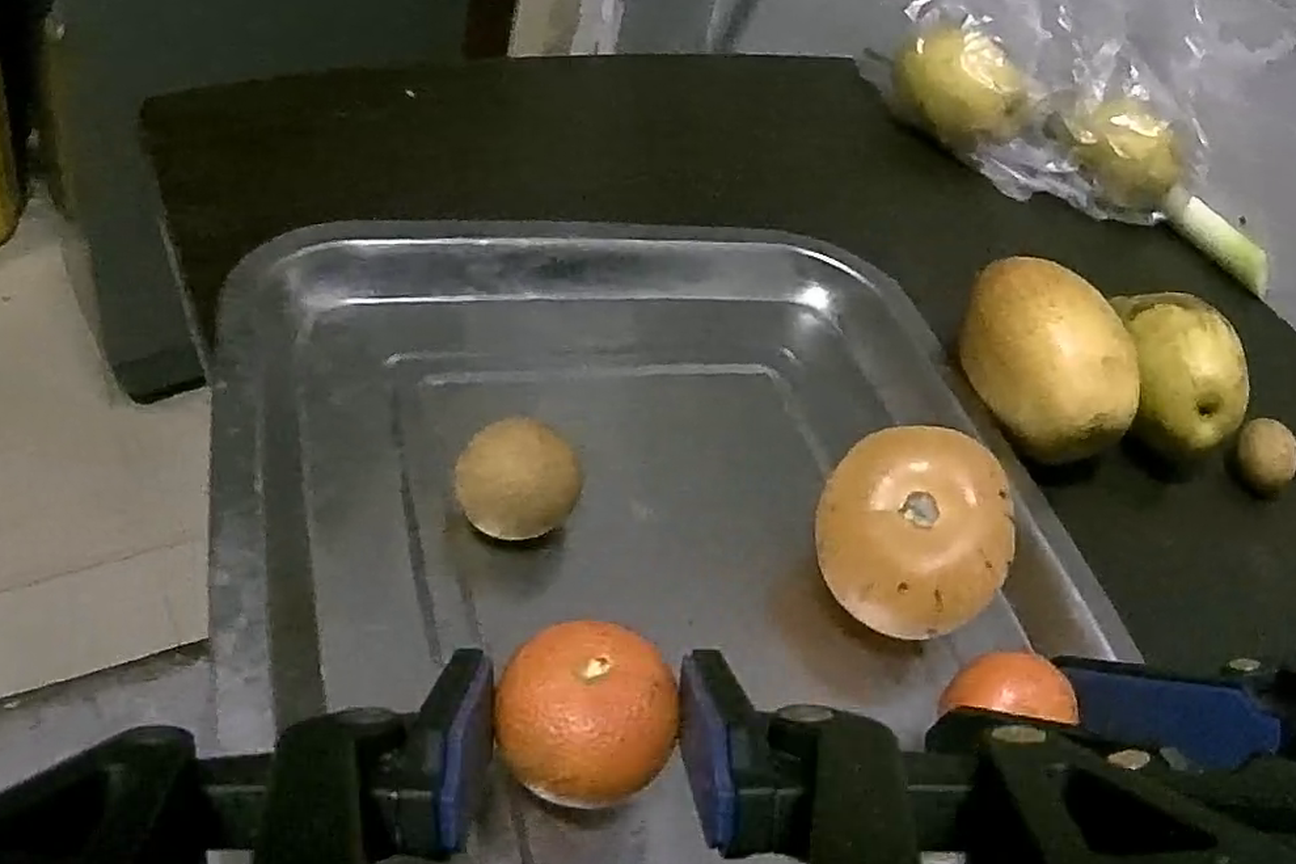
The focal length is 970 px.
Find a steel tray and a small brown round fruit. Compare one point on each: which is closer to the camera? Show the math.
Steel tray: at (527, 256), depth ≈ 28.4 cm
Small brown round fruit: at (516, 479), depth ≈ 20.6 cm
Depths: 20.6 < 28.4
Closer: small brown round fruit
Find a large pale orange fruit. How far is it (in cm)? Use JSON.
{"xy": [916, 531], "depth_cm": 19.9}
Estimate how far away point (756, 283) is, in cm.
30.7
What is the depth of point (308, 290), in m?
0.262
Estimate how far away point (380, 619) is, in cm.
19.8
